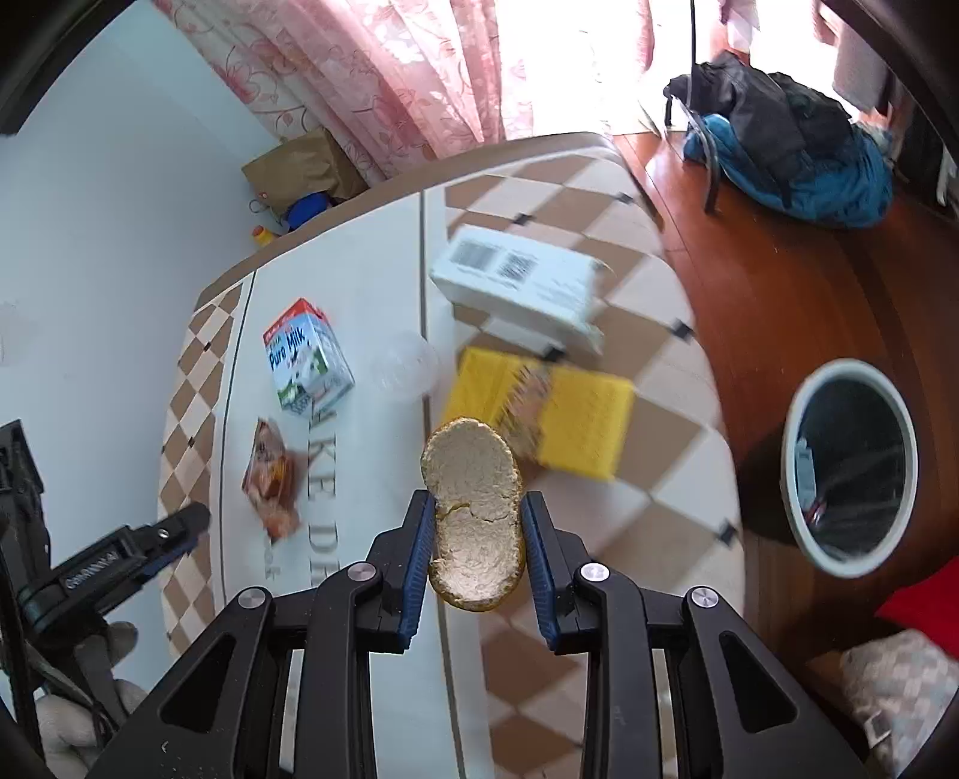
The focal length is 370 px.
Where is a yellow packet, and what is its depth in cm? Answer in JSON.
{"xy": [564, 417], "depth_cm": 19.0}
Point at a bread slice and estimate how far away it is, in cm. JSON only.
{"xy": [471, 474], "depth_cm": 12.7}
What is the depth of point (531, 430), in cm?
19.4
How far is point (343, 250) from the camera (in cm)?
31.0
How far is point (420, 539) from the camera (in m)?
0.095
